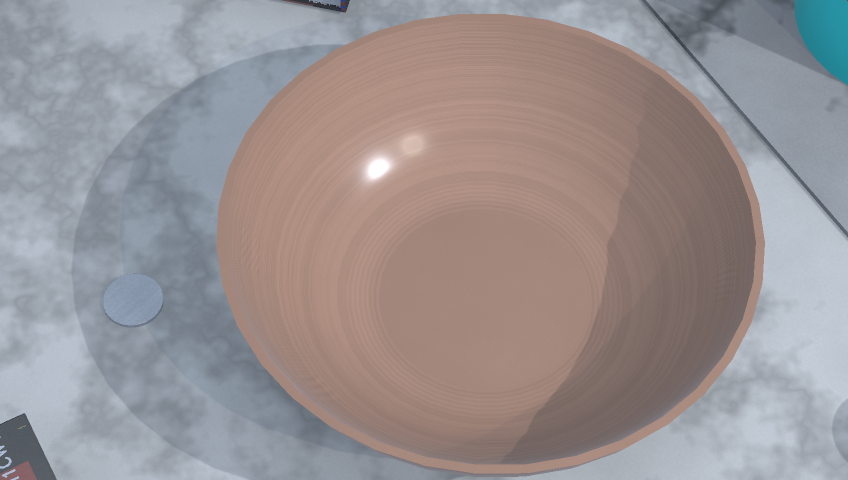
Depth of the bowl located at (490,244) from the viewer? 62.6 centimetres
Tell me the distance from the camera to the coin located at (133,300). 61.3 centimetres
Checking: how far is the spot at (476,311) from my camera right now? 61.1 centimetres
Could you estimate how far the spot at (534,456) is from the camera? 55.7 centimetres
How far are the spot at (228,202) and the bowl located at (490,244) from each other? 10.3 centimetres
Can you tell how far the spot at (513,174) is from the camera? 63.9 centimetres
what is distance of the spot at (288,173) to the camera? 61.0 centimetres
